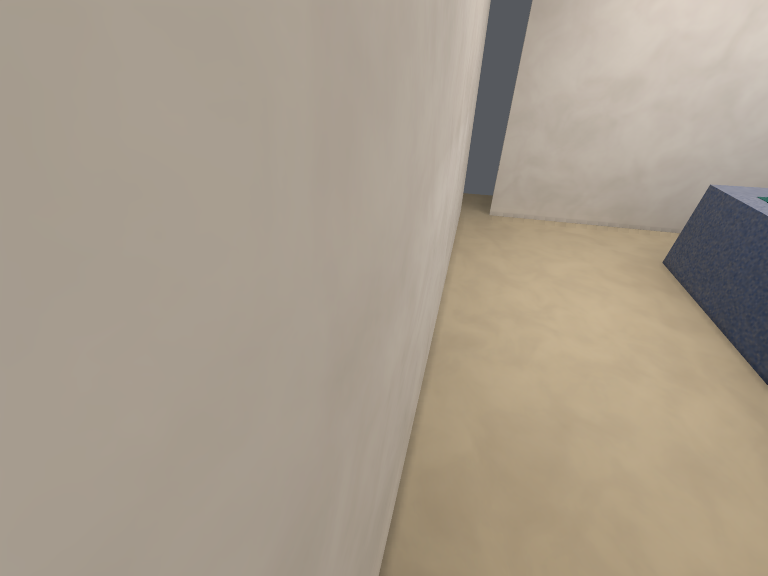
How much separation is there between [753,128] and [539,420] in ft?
11.191

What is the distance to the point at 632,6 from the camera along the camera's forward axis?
2.473 metres

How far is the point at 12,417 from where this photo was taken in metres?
0.085

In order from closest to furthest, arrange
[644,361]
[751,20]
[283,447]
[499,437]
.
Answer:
[283,447] < [499,437] < [644,361] < [751,20]

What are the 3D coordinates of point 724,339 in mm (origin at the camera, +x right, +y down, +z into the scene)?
(2275, 344, 2025)

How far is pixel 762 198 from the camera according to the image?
211.9 centimetres

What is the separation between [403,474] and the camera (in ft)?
4.522

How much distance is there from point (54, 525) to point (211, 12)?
19.5 centimetres

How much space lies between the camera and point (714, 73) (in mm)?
2556

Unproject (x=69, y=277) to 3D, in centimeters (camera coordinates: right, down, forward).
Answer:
(-9.6, -0.3, 9.2)

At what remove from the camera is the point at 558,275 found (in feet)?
8.742

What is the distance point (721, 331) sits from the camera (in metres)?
2.082

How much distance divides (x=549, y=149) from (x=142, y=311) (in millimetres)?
3870

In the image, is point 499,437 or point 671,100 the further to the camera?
point 671,100

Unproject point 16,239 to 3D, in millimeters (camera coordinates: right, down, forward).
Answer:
(-97, -13, 80)

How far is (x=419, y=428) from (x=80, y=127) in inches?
65.93

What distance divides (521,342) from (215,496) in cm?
212.7

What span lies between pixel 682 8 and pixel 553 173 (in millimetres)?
1422

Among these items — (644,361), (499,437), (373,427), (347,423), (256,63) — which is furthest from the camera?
(644,361)

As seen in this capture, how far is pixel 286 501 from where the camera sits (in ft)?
0.862

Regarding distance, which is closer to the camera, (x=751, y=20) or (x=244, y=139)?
(x=244, y=139)

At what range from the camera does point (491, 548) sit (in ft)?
3.816

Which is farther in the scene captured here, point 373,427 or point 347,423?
point 373,427
